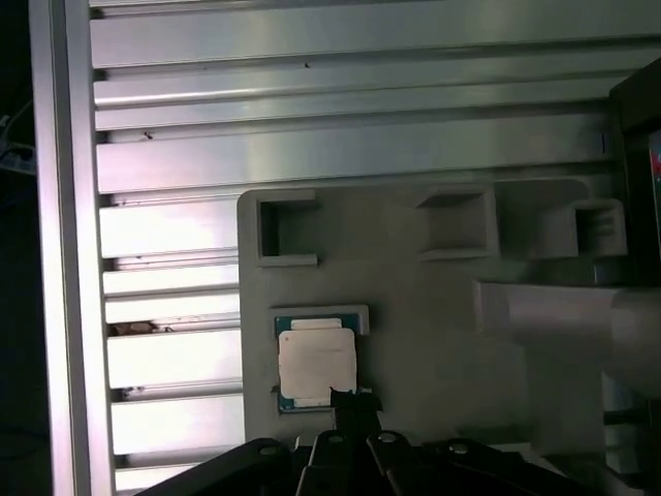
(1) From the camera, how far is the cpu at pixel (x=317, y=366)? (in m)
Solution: 0.229
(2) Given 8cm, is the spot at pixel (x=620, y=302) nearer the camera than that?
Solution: nope
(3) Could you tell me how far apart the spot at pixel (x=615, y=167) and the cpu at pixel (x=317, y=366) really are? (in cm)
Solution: 22.2
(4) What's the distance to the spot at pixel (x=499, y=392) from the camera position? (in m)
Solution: 0.246
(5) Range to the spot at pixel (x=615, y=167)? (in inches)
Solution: 10.1
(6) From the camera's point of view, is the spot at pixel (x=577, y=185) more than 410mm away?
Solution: nope
